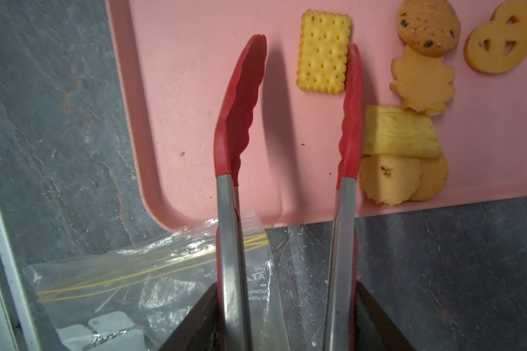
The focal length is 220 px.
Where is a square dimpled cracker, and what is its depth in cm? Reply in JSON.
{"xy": [326, 29], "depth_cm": 14.1}
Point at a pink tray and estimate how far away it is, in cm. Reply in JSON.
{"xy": [182, 30], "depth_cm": 14.9}
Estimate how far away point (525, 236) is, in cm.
17.7
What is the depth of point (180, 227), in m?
0.16
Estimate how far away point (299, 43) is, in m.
0.15
